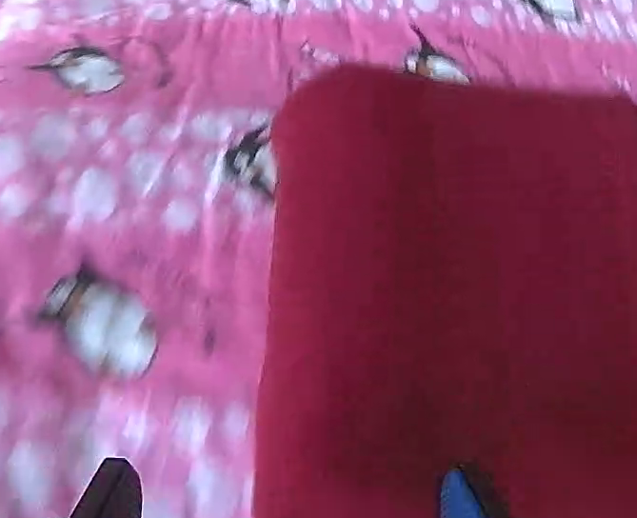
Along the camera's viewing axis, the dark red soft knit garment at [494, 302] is 179 mm out.
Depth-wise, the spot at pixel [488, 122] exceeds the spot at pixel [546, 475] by 48 mm.
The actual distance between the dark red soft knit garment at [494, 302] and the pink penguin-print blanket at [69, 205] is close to 172 mm.
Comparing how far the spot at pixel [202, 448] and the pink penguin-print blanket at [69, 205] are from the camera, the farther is the pink penguin-print blanket at [69, 205].
